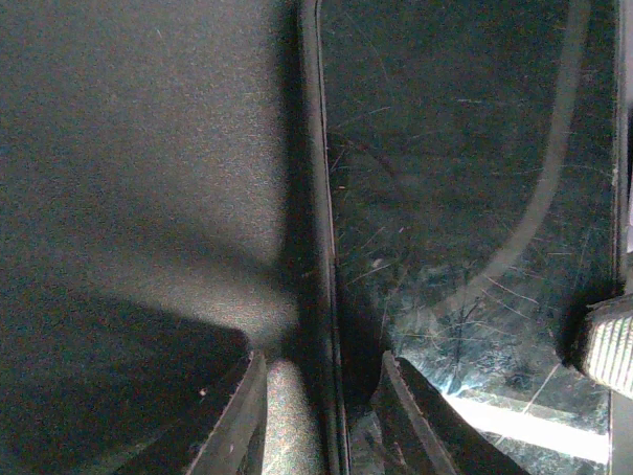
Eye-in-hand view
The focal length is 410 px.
From the camera's viewpoint, the farther of the surface at column 104, row 160 and the surface at column 570, row 180 is the surface at column 570, row 180.
The range from the camera to the surface at column 213, row 66 is three inches.
Of the two, the surface at column 251, row 388 and the surface at column 284, row 402, the one nearest the camera is the surface at column 251, row 388.
The estimated depth of the surface at column 568, row 390 from the camera is four inches.
The surface at column 195, row 313 sits three inches from the camera.
